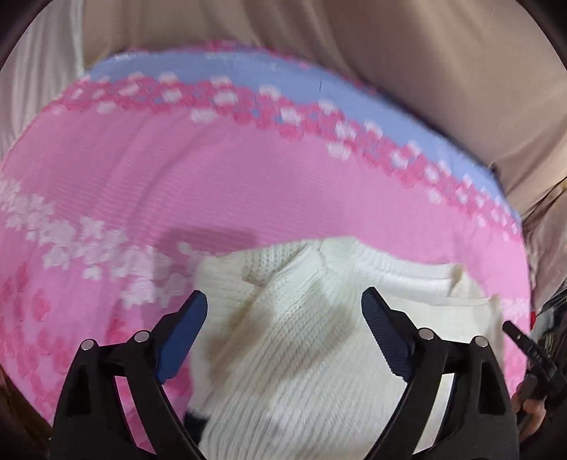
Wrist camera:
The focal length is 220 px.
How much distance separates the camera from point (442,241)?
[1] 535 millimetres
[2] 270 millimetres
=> [2]
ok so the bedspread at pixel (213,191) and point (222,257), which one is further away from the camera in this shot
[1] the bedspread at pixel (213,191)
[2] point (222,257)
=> [1]
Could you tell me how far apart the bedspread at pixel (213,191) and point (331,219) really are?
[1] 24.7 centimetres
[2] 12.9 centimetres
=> [2]
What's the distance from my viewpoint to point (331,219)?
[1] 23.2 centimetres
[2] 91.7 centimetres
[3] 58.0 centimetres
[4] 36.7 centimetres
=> [1]
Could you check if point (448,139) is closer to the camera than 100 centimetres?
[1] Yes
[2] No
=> [1]
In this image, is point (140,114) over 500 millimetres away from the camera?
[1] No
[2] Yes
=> [1]
